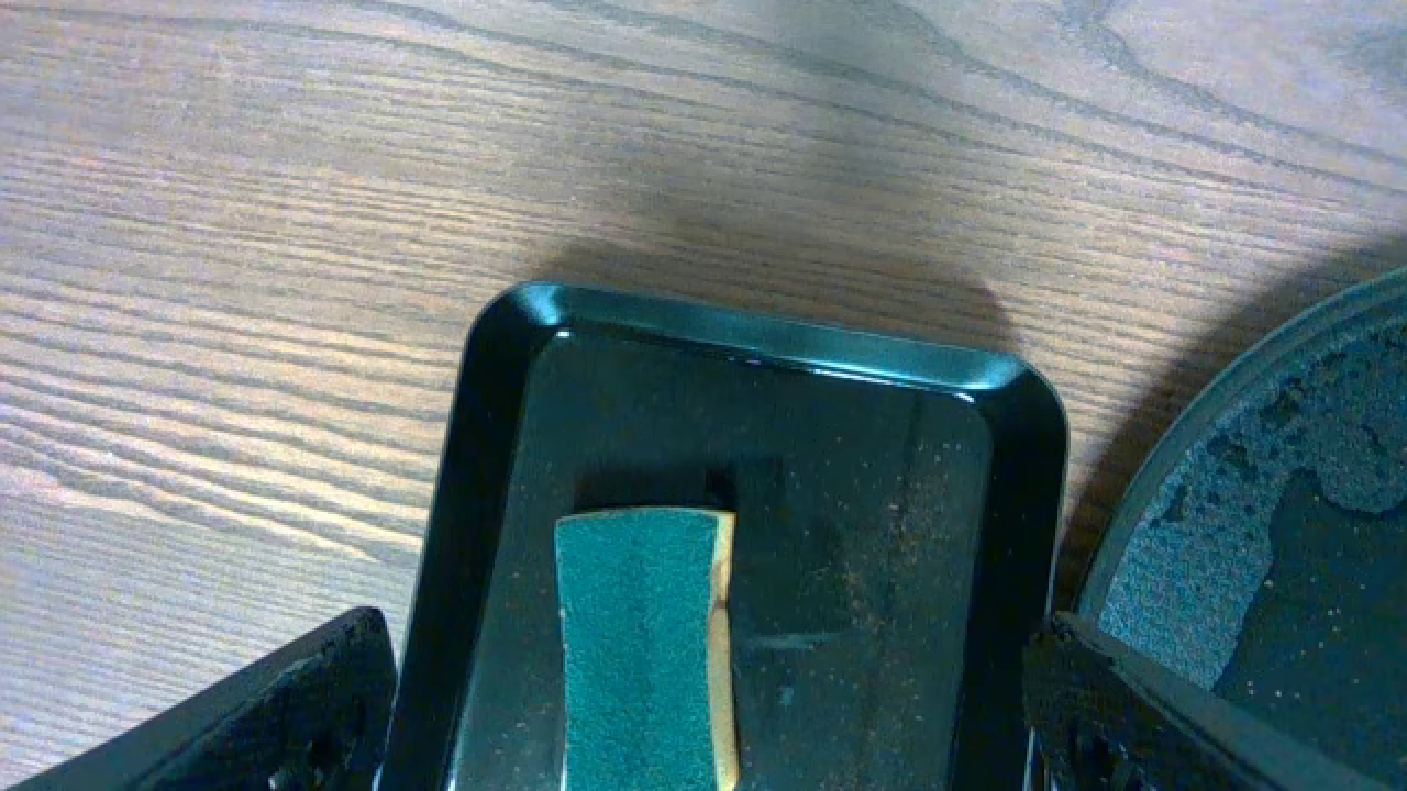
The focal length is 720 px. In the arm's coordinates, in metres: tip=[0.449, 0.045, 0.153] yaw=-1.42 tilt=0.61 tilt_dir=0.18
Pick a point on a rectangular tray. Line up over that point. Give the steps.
Rectangular tray: pixel (757, 341)
Spot straight below the gripper: (714, 568)
Gap right in the image ≈ 0.015 m
Gap up in the image ≈ 0.076 m
Image right, in the arm's axes = (cos(yaw), sin(yaw)) = (cos(-1.42), sin(-1.42)) = (0.150, -0.989)
Image up, in the arm's axes = (-sin(yaw), cos(yaw)) = (0.989, 0.150)
Move = gap right × image right + gap up × image up = 0.015 × (0.150, -0.989) + 0.076 × (0.989, 0.150) = (0.077, -0.003) m
New position = tip + move = (0.449, 0.045) + (0.077, -0.003) = (0.526, 0.042) m
Distance to move = √(0.077² + (-0.003)²) = 0.077 m
Lined up before the move (within 0.02 m)? 0.077 ≥ 0.02, so no
